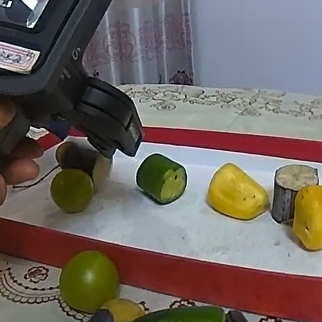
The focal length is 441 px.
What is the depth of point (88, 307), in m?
0.24
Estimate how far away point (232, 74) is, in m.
1.35
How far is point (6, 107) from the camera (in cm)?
18.7
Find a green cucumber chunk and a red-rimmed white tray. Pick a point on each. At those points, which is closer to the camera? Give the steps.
Green cucumber chunk: pixel (163, 179), depth: about 33.9 cm
Red-rimmed white tray: pixel (240, 286), depth: about 23.3 cm
Depths: 23.3 < 33.9
Closer: red-rimmed white tray
